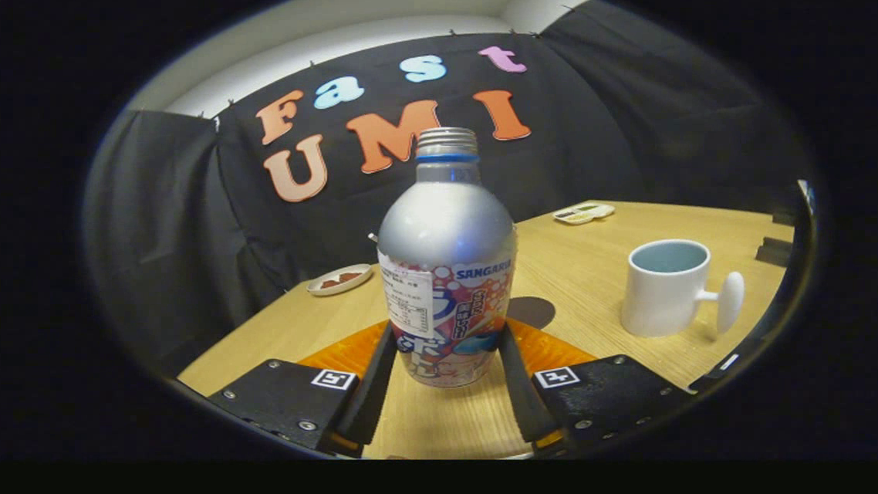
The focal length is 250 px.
Would you say the silver metal bottle is wider than 0.024 metres? Yes or no?
Yes
Where along the depth axis is the wooden table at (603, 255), counting from the camera? Use a full sentence.
The camera is separated from the wooden table by 0.33 metres.
